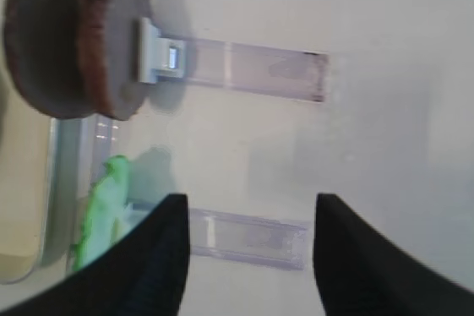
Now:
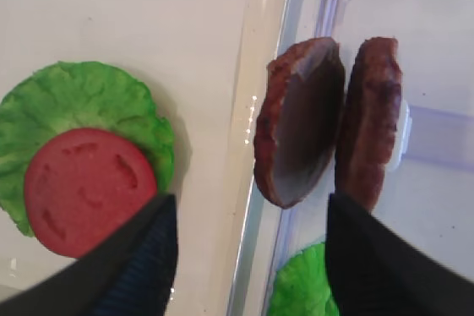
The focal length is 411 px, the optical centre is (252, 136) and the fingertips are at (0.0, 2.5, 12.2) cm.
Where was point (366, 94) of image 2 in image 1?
[80, 2]
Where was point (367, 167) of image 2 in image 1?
[89, 65]
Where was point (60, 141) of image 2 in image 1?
out of view
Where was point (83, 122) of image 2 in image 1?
out of view
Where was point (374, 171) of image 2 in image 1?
[94, 67]
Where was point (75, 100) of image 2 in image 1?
out of view
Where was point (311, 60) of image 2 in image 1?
out of view
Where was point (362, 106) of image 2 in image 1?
[77, 12]
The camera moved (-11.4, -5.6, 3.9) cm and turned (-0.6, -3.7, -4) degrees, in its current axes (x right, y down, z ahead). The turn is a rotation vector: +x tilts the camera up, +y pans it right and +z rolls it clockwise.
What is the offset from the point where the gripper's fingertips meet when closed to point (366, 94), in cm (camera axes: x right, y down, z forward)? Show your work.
Same point in image 1: (80, 2)
Lens distortion: small
Without the rotation = (80, 2) rotated by (0.6, 3.7, 4) degrees = (119, -10)
Disparity in x = 119 − 366 = -247 px
Pixels from centre = 119 − 252 = -133 px
Depth = (focal length × move right − pixels from centre × move ahead) / disparity = (411 × (-11.4) − (-133) × 3.9) / (-247) = (-4685.4 − (-518.7)) / (-247) = -4166.7 / (-247) = 16.9 cm
Right of the camera = (x − centre x) × depth / focal length = (366 − 252) × 16.9 / 411 = 4.7 cm
Down from the camera = (y − centre y) × depth / focal length = (94 − 136) × 16.9 / 411 = -1.7 cm
Offset = (right, down, depth) − fingertips = (4.7, -1.7, 16.9) − (0.0, 2.5, 12.2) = (4.7, -4.2, 4.7) cm
Between the fingers? no
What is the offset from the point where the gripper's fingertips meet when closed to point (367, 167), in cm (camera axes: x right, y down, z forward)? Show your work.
Same point in image 1: (89, 65)
Lens distortion: small
Without the rotation = (89, 65) rotated by (0.6, 3.7, 4) degrees = (124, 52)
Disparity in x = 124 − 367 = -243 px
Pixels from centre = 124 − 252 = -128 px
Depth = (focal length × move right − pixels from centre × move ahead) / disparity = (411 × (-11.4) − (-128) × 3.9) / (-243) = (-4685.4 − (-499.2)) / (-243) = -4186.2 / (-243) = 17.2 cm
Right of the camera = (x − centre x) × depth / focal length = (367 − 252) × 17.2 / 411 = 4.8 cm
Down from the camera = (y − centre y) × depth / focal length = (167 − 136) × 17.2 / 411 = 1.3 cm
Offset = (right, down, depth) − fingertips = (4.8, 1.3, 17.2) − (0.0, 2.5, 12.2) = (4.8, -1.2, 5.0) cm
Between the fingers? no
